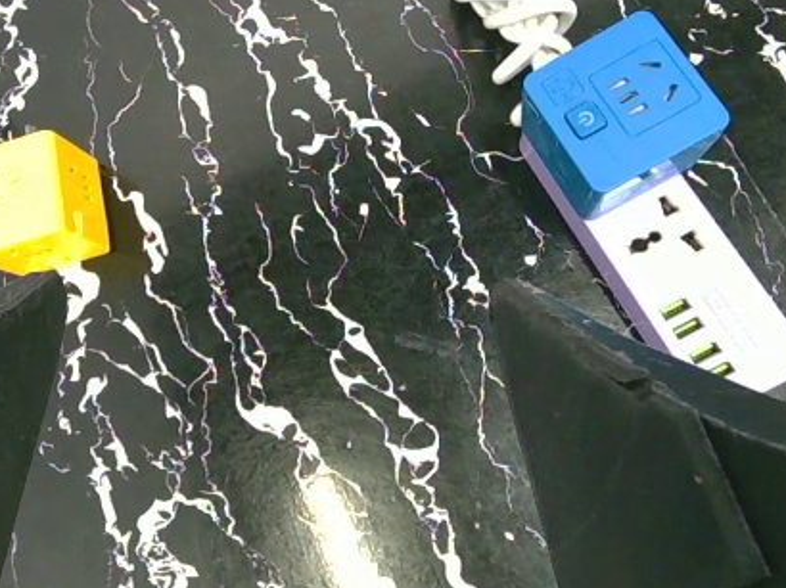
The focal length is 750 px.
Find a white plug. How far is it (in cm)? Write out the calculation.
Position in the image: (689, 292)
Edges: (612, 290), (713, 217)
Span in the image = √((713 − 612)² + (290 − 217)²) = 125 px
Real span ≈ 5.5 cm
Distance = focal length × real span / span in the image = 750 × 5.5 / 125 = 33.0 cm
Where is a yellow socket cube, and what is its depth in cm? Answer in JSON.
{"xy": [31, 190], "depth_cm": 39.3}
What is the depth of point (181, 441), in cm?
40.0
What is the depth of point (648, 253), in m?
0.338
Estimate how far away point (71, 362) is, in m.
0.426
